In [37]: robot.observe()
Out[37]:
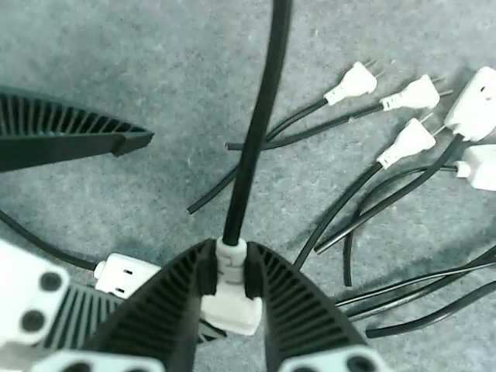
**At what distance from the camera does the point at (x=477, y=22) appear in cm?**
about 28.4 cm

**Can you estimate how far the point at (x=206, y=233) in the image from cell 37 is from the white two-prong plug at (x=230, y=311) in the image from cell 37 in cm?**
about 12.2 cm

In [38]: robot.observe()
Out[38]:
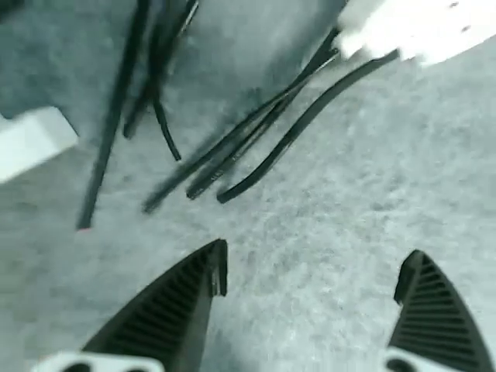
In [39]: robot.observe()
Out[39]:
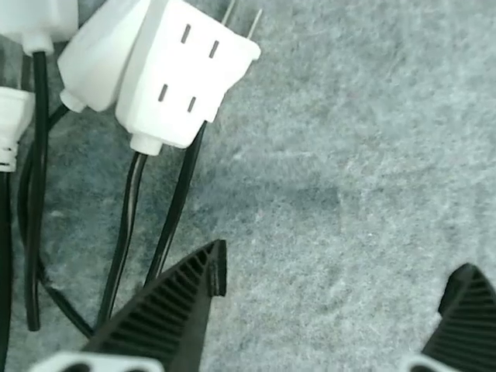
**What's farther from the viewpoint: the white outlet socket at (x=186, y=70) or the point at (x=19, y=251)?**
the point at (x=19, y=251)

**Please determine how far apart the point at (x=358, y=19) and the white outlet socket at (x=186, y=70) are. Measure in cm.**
about 8.1 cm

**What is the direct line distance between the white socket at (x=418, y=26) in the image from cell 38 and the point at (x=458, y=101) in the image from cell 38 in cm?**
about 4.8 cm

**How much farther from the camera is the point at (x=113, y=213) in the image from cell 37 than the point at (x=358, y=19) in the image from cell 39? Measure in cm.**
10.1 cm

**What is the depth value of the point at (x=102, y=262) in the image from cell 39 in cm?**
about 16.7 cm

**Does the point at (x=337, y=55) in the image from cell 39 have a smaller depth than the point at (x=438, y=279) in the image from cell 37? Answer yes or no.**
yes

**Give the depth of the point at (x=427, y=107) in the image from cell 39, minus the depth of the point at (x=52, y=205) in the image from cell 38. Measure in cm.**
-3.9 cm

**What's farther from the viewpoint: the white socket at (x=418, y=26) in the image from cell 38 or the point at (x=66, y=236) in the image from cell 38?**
the point at (x=66, y=236) in the image from cell 38

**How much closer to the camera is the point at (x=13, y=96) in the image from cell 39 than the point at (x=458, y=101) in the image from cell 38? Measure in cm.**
2.8 cm

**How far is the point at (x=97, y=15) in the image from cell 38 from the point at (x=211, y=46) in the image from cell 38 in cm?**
about 5.8 cm

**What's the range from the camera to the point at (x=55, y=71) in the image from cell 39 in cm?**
about 16.4 cm

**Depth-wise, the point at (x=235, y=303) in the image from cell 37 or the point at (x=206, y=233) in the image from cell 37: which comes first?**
the point at (x=235, y=303) in the image from cell 37

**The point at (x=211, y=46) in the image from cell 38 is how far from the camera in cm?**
about 17.7 cm

